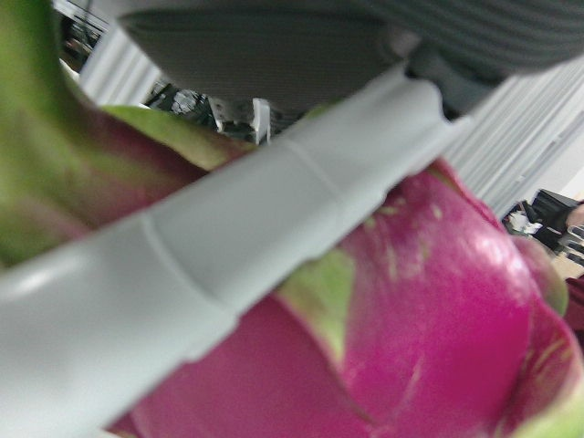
what is distance of the spot at 502,423 to the camera
Measure in millimetres. Answer: 96 mm
So is the fruit located at 439,302 further from the camera than 100 mm, would you say? (yes/no) Answer: no
Between the fruit located at 439,302 and the spot at 201,414, what's the distance in millimetres? Answer: 52 mm
From the camera, how far is the spot at 125,126 in millimetres? Answer: 87 mm
what depth is the spot at 212,84 at
Measure in millimetres. Answer: 103 mm
